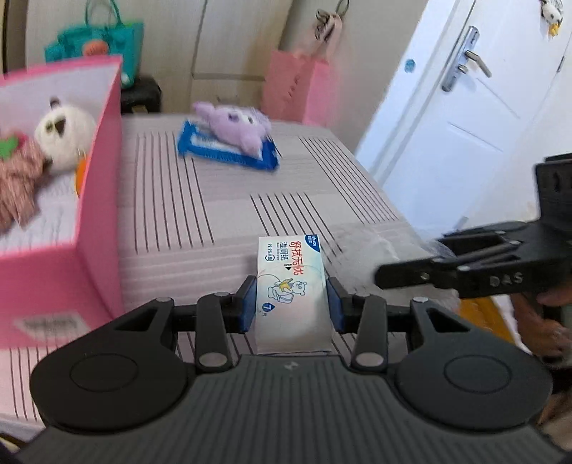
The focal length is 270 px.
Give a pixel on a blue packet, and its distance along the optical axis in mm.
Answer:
[229,149], 307 mm

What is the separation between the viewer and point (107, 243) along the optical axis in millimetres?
141

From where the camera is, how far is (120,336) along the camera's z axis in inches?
2.39

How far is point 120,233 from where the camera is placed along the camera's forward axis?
0.671 ft

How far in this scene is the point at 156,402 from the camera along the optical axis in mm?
40

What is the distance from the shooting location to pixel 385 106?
0.593 metres

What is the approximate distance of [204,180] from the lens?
28.9cm

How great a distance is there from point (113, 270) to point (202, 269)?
7.8 cm

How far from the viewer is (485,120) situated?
71.9 centimetres

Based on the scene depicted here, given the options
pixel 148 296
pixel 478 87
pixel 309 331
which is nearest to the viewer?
pixel 309 331

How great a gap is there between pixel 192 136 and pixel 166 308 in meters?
0.270

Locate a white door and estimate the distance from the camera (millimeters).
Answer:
[465,117], 684 millimeters

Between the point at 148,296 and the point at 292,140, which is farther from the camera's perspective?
the point at 292,140

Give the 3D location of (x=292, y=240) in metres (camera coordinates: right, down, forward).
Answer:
(0.002, 0.013, 0.174)

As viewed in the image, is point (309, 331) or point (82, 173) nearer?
point (309, 331)

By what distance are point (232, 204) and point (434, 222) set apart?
3.796 feet

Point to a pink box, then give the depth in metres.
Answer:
[97,199], 0.119 metres

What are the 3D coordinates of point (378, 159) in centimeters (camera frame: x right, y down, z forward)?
(25.7, -17.4, 72.4)

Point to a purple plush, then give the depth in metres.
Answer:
(236, 124), 0.298 metres

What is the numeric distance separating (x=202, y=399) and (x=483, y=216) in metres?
1.571

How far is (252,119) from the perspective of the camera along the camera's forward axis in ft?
1.034
